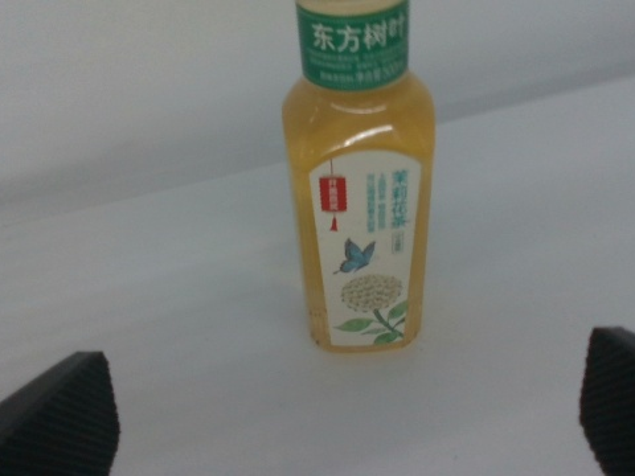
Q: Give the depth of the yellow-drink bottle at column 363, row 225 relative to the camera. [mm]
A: 249 millimetres
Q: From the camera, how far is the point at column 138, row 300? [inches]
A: 14.1 inches
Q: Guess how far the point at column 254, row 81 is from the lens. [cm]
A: 45.2 centimetres
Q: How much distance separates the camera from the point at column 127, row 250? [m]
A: 0.391 metres
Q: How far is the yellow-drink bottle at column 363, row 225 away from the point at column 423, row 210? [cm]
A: 2.7 centimetres
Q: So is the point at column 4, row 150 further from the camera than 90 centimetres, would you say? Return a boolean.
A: False
